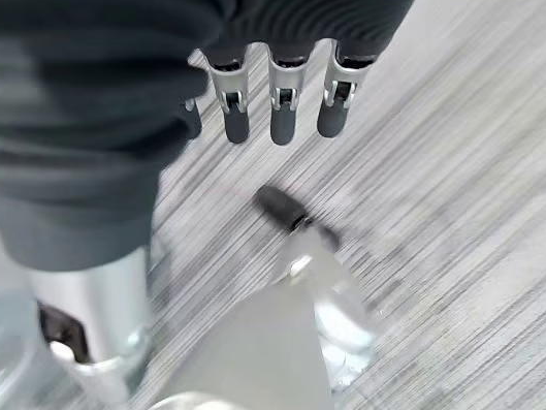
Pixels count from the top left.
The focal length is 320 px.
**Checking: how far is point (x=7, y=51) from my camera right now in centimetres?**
Approx. 3.5 cm

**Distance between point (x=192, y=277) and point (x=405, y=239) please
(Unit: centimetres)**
Approx. 43.1 cm

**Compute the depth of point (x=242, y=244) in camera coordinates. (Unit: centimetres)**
Approx. 66.2 cm

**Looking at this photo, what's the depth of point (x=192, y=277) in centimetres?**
Approx. 67.5 cm

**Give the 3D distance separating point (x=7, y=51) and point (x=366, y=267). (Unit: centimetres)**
Approx. 64.6 cm

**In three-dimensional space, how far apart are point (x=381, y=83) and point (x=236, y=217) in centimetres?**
Approx. 38.3 cm

